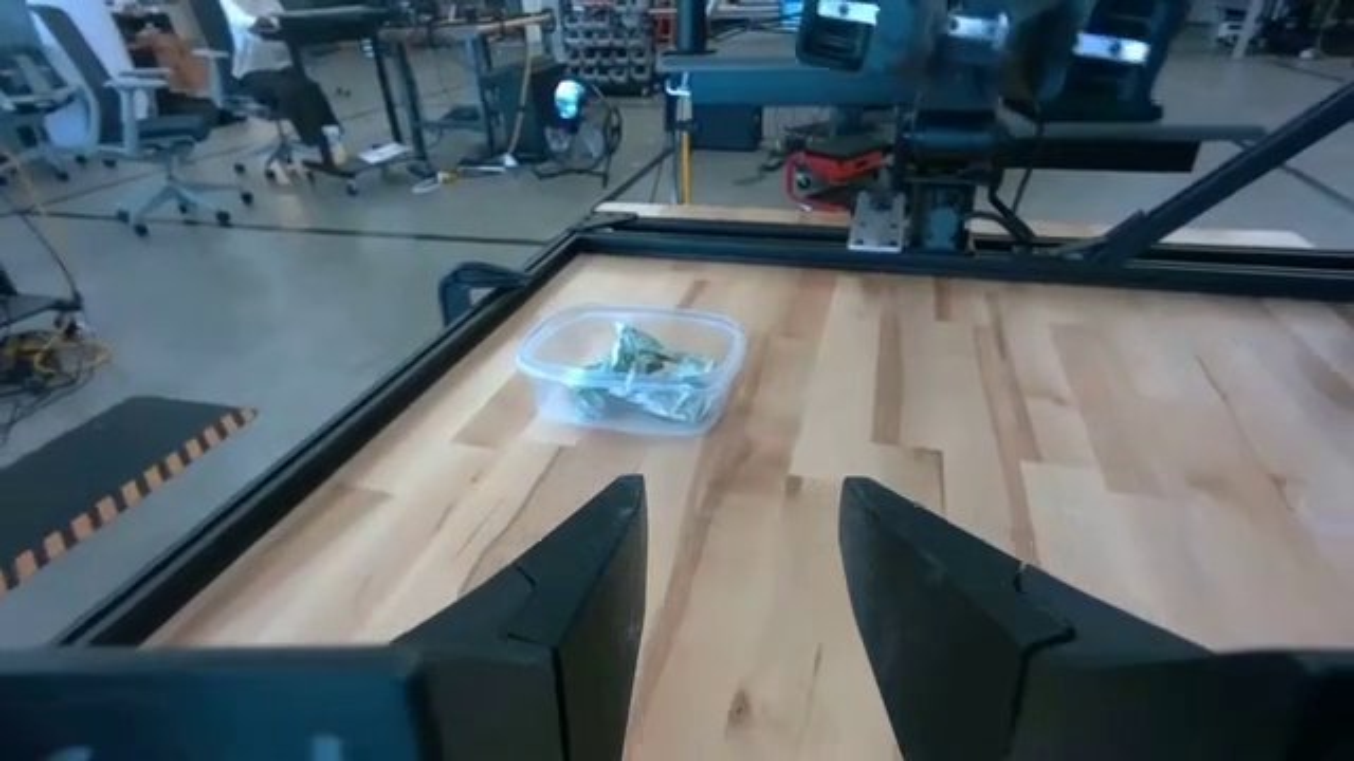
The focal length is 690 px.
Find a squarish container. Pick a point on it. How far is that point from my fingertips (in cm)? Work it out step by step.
Where the fingertips would meet: pixel (746, 506), depth ≈ 11.0 cm
Squarish container: pixel (589, 398), depth ≈ 44.0 cm
Ahead = object depth - fingertip depth = 44.0 - 11.0 = 33.0 cm
Right of the fingertips ≈ -7.0 cm
Down from the fingertips ≈ -1.2 cm
Total distance = √(ahead² + right² + down²) = √(33.0² + (-7.0)² + (-1.2)²) = 33.8 cm
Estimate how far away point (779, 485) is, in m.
0.394
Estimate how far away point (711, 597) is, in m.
0.326
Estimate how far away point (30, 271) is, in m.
2.768
